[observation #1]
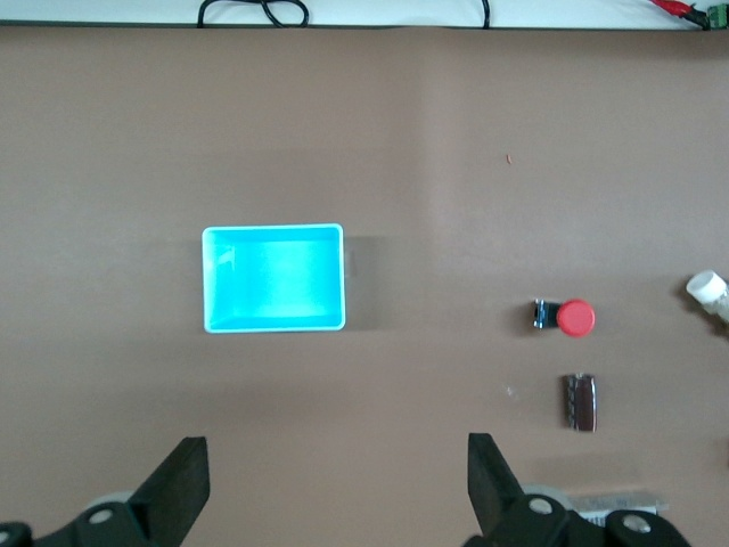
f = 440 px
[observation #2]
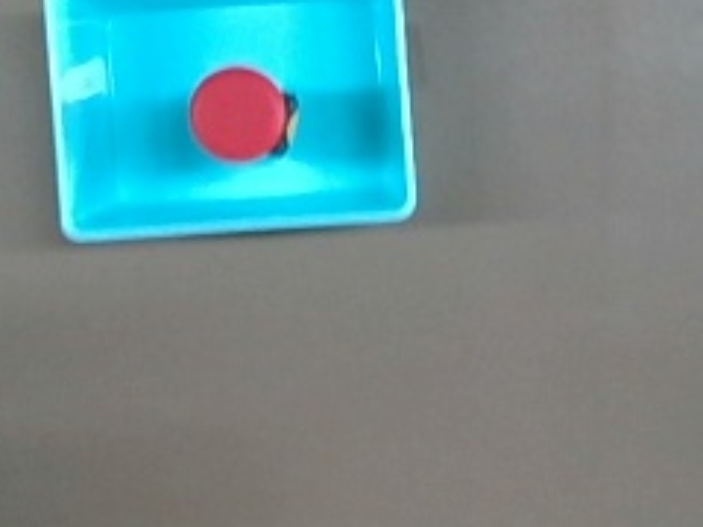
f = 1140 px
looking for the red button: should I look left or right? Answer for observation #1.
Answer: right
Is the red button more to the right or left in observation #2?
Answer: left
